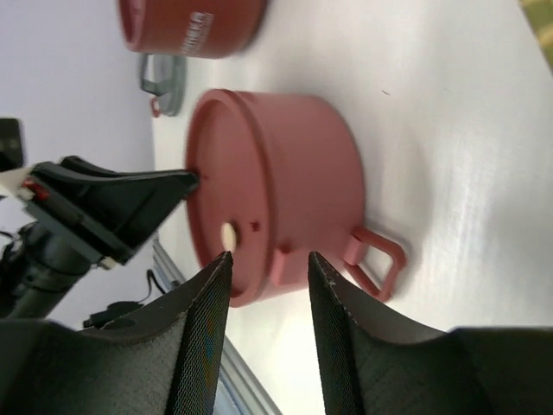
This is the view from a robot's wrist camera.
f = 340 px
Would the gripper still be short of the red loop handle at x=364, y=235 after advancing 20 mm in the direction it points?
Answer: Yes.
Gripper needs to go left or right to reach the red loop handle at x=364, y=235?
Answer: I'm going with right.
